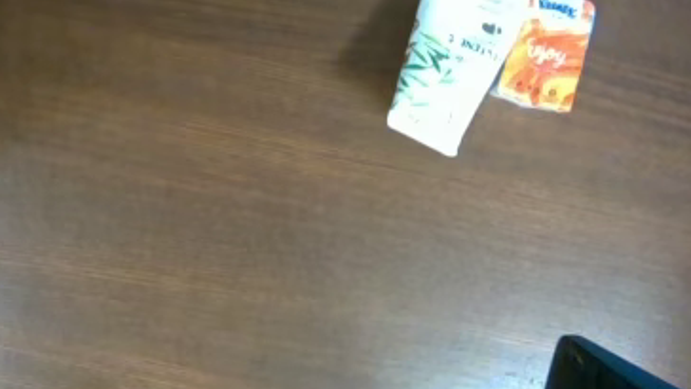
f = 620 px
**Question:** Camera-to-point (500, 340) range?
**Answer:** 0.463 m

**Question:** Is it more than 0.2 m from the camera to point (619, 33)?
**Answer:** yes

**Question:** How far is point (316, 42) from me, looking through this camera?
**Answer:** 0.414 m

